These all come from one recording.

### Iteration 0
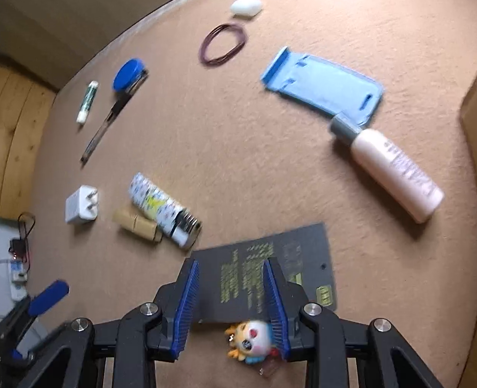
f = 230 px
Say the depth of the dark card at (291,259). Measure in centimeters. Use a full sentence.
The camera sees the dark card at (291,259) at a depth of 12.5 cm.
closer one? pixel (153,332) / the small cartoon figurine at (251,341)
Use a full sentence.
Between pixel (153,332) and the small cartoon figurine at (251,341), the one more in the foreground is pixel (153,332).

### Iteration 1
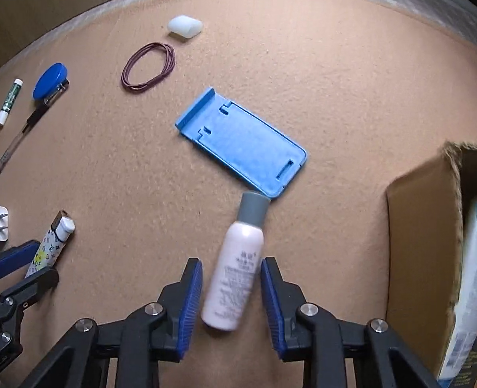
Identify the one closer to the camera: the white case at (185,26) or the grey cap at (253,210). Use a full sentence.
Comparing how far the white case at (185,26) and the grey cap at (253,210) are from the camera, the nearer is the grey cap.

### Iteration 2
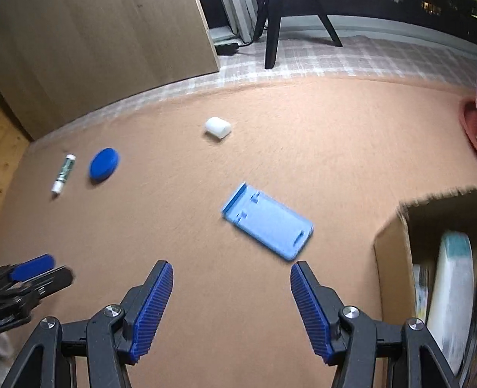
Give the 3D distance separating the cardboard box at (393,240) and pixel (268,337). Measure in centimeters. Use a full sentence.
The segment joining the cardboard box at (393,240) and pixel (268,337) has a length of 11.6 cm.
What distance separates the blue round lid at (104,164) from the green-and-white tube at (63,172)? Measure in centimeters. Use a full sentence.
The real-world distance between the blue round lid at (104,164) and the green-and-white tube at (63,172) is approximately 10.9 cm.
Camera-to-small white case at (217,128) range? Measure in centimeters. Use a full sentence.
The small white case at (217,128) sits 25.9 cm from the camera.

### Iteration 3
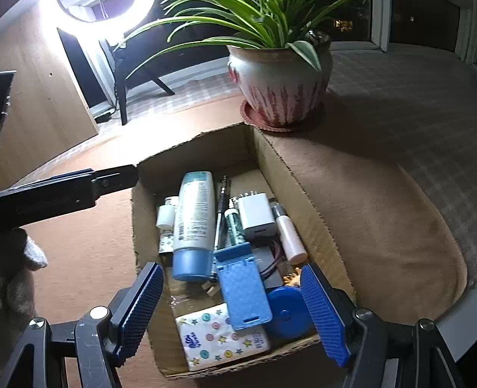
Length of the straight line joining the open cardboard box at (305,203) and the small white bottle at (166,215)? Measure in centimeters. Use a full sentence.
Going straight from the open cardboard box at (305,203) to the small white bottle at (166,215) covers 16.4 cm.

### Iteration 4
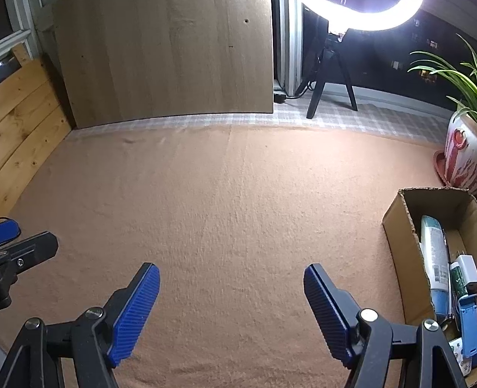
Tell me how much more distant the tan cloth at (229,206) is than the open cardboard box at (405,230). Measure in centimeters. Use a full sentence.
From the viewpoint, the tan cloth at (229,206) is farther than the open cardboard box at (405,230) by approximately 10.5 cm.
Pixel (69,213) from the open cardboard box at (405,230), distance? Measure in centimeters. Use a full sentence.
In the real scene, pixel (69,213) and the open cardboard box at (405,230) are separated by 51.3 cm, point to point.
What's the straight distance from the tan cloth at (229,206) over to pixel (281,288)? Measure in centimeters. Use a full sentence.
Pixel (281,288) lies at a distance from the tan cloth at (229,206) of about 13.3 cm.
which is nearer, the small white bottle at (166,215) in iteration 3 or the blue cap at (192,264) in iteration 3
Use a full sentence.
In the depth comparison of the small white bottle at (166,215) in iteration 3 and the blue cap at (192,264) in iteration 3, the closer one is the blue cap.
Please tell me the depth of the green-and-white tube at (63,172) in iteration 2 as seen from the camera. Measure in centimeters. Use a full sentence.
Measured from the camera, the green-and-white tube at (63,172) in iteration 2 is 30.7 cm away.
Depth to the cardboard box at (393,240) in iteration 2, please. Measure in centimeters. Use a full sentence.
The depth of the cardboard box at (393,240) in iteration 2 is 12.5 cm.
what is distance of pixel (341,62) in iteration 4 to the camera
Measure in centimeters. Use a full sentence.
The distance from the camera to pixel (341,62) in iteration 4 is 41.7 cm.
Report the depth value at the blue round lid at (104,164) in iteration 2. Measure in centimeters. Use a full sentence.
In camera coordinates, the blue round lid at (104,164) in iteration 2 has a depth of 28.0 cm.
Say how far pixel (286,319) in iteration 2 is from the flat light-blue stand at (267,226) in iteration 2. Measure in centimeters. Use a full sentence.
Pixel (286,319) in iteration 2 and the flat light-blue stand at (267,226) in iteration 2 are 7.9 cm apart.
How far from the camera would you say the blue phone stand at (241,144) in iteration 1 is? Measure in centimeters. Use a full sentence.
As far as I can tell, the blue phone stand at (241,144) in iteration 1 is 13.6 cm from the camera.
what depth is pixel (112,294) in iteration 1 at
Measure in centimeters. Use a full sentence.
From where the picture was taken, pixel (112,294) in iteration 1 is about 12.9 cm away.
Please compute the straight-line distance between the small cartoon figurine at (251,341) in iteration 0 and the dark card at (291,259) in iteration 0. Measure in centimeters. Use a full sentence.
Measured in 3D, the distance from the small cartoon figurine at (251,341) in iteration 0 to the dark card at (291,259) in iteration 0 is 5.1 cm.
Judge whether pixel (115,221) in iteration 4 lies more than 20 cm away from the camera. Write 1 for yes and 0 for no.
1
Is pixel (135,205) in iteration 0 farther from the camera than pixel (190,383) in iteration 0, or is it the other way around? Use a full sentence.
Out of pixel (135,205) in iteration 0 and pixel (190,383) in iteration 0, the one further from the camera is pixel (135,205) in iteration 0.
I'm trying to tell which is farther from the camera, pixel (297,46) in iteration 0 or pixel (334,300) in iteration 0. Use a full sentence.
Out of pixel (297,46) in iteration 0 and pixel (334,300) in iteration 0, the one further from the camera is pixel (297,46) in iteration 0.
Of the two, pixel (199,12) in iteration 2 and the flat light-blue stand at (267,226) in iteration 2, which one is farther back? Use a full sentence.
Looking at pixel (199,12) in iteration 2 and the flat light-blue stand at (267,226) in iteration 2, the one further back is pixel (199,12) in iteration 2.
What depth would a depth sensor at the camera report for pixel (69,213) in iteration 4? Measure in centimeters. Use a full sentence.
The picture puts pixel (69,213) in iteration 4 at a depth of 34.1 cm.
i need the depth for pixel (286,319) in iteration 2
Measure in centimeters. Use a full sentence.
The picture puts pixel (286,319) in iteration 2 at a depth of 16.2 cm.
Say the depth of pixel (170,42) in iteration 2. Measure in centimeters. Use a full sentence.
The range from the camera to pixel (170,42) in iteration 2 is 30.0 cm.
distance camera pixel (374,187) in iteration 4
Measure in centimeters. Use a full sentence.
Pixel (374,187) in iteration 4 appears at a camera distance of 33.2 cm.
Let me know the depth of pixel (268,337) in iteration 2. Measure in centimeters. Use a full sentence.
The depth at pixel (268,337) in iteration 2 is 15.7 cm.
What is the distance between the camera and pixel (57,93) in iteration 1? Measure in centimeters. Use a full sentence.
From where the picture was taken, pixel (57,93) in iteration 1 is about 17.2 cm away.
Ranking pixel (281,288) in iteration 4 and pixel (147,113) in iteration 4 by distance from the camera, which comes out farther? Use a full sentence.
Measured from the camera, the farther of pixel (281,288) in iteration 4 and pixel (147,113) in iteration 4 is pixel (147,113) in iteration 4.
